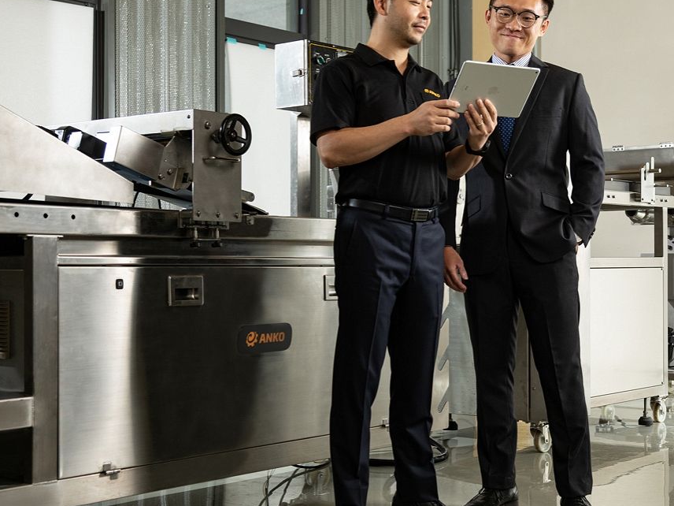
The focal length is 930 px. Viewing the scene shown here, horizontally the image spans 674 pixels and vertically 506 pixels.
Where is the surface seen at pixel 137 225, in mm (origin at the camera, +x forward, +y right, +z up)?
(2339, -502, 68)

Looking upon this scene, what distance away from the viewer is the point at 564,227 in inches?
97.9

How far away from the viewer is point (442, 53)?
23.2 feet

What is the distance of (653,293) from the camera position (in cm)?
415

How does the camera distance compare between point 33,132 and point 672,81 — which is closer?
point 33,132

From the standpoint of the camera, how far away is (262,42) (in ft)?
19.5

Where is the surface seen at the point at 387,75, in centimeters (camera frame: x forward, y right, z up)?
(242, 13, 46)

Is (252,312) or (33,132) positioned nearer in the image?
(33,132)

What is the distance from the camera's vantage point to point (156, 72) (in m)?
5.18

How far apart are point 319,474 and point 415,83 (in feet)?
4.82

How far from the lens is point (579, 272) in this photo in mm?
3654

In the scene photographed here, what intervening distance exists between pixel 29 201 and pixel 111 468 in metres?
0.68

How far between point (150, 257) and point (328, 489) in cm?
111

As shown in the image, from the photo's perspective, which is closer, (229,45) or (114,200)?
(114,200)

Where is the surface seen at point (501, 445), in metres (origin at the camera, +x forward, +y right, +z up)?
(2.59, 0.46, -0.54)

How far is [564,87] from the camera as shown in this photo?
2541 millimetres

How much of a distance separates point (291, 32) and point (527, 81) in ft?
13.5

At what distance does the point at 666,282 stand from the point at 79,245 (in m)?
2.91

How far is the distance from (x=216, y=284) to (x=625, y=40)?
495 cm

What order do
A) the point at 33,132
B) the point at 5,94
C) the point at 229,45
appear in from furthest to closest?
the point at 229,45
the point at 5,94
the point at 33,132

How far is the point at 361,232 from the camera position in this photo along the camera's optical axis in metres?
2.31

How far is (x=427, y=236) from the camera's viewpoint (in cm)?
240

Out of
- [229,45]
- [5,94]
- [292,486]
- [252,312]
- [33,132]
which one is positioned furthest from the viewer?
[229,45]
